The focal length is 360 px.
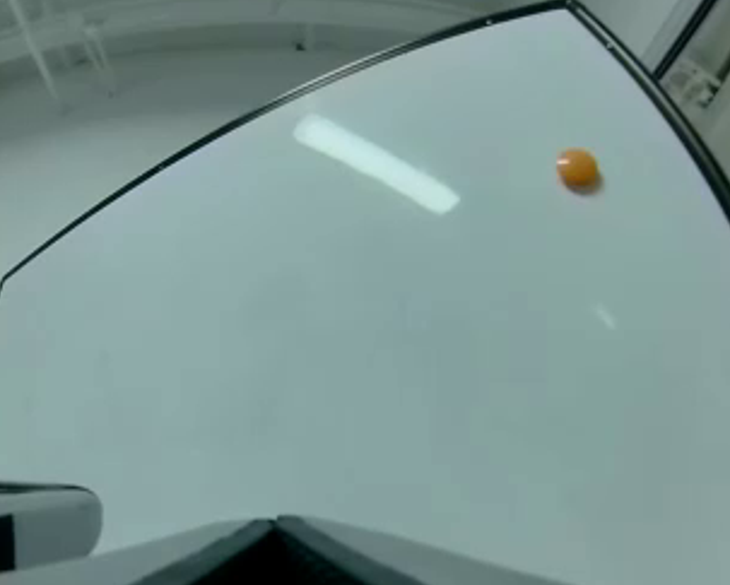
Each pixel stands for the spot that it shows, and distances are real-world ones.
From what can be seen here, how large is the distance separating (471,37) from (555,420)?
37.0cm

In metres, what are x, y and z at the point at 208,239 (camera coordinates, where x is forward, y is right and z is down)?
(0.359, -0.162, -0.059)

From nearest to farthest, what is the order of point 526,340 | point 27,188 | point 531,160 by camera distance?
point 526,340 → point 531,160 → point 27,188

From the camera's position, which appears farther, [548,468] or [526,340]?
[526,340]

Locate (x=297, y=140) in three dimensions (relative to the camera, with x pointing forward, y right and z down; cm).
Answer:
(37.2, -6.7, -16.3)

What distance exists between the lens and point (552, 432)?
0.627 ft

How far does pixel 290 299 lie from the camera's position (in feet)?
0.948

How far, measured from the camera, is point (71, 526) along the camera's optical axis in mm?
73

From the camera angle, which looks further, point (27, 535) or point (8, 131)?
point (8, 131)

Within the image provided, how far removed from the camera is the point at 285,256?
31.1 centimetres

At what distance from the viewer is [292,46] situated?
6.524 feet

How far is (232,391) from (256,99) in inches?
69.89

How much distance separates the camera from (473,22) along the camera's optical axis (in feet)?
1.193

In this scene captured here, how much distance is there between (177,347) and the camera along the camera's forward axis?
311mm

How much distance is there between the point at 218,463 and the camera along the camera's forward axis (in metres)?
0.246

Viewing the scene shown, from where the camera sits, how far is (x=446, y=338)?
235mm

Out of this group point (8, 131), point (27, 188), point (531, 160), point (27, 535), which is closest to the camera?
point (27, 535)

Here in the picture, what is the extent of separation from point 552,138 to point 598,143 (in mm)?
34

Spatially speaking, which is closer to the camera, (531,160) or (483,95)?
(531,160)

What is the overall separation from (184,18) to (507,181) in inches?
79.68

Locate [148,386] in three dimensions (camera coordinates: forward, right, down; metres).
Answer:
(0.304, -0.208, 0.090)

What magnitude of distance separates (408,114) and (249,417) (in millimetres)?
301

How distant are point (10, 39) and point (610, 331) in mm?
2618
